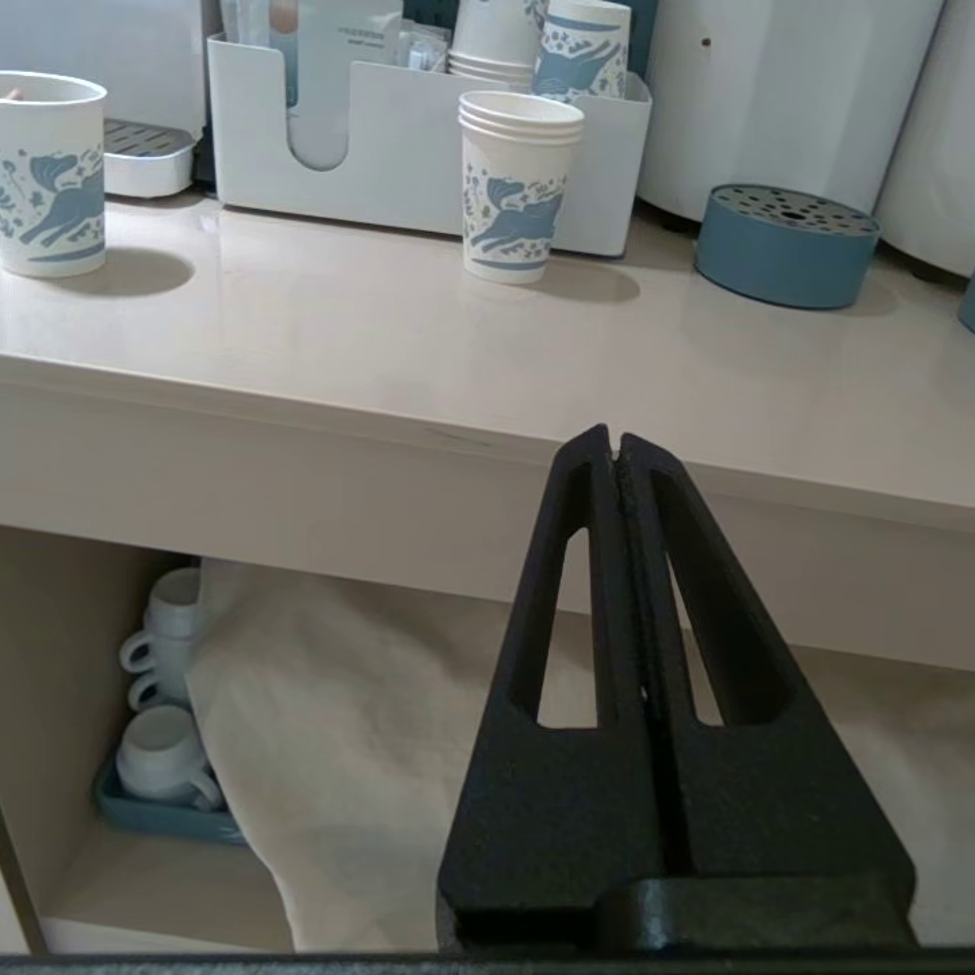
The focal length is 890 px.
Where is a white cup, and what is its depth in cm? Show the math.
Pixel: (582, 62)
Edges: (541, 49), (628, 54)
Apparent size = √((628 - 541)² + (54 - 49)²) = 87 px
Physical size ≈ 5.4 cm
Distance from the camera = focal length × physical size / apparent size = 890 × 5.4 / 87 = 55.2 cm
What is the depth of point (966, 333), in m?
0.591
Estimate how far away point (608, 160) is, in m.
0.573
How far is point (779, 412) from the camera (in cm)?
45.1
